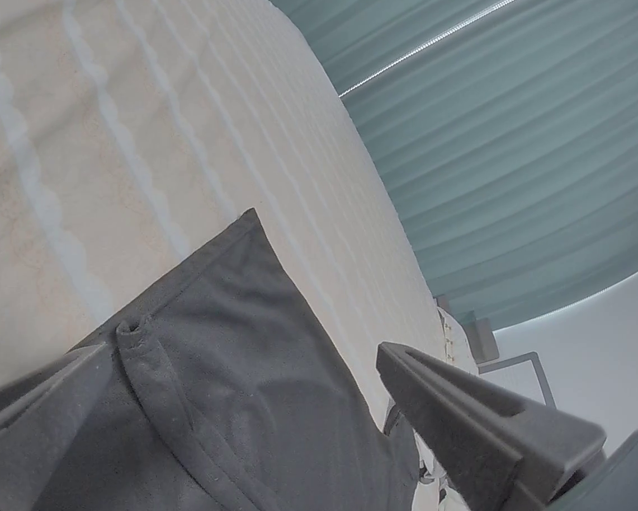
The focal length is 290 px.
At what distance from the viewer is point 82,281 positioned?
122mm

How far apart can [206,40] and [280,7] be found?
4.790ft

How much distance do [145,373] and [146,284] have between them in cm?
5.5

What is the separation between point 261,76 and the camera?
0.441 m

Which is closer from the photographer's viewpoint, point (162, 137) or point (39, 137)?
point (39, 137)

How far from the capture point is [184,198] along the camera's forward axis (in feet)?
0.686

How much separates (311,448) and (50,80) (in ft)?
1.171

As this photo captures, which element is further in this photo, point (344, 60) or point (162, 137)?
point (344, 60)

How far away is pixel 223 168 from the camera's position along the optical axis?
267 millimetres

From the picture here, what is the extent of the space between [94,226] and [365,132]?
5.137 feet

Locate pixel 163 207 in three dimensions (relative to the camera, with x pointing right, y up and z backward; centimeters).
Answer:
(-11.2, 3.3, -18.8)

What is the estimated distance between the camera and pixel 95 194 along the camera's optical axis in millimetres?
139

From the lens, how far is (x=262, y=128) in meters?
0.370

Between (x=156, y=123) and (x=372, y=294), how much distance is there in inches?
18.82

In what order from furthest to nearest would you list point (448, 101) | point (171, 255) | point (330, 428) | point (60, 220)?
point (448, 101) > point (330, 428) > point (171, 255) > point (60, 220)

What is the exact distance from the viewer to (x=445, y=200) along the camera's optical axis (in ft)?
5.195

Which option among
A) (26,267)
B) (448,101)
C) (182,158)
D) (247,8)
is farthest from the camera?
(448,101)

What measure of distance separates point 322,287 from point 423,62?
4.715ft

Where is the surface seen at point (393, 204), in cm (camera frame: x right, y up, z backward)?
(43.0, 28.0, -165.6)

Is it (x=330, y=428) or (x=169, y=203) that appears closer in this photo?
(x=169, y=203)

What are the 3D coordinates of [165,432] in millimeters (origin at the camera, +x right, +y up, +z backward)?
(-78, -103, -137)

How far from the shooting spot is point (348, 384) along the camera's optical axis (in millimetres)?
336

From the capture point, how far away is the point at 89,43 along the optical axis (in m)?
0.144
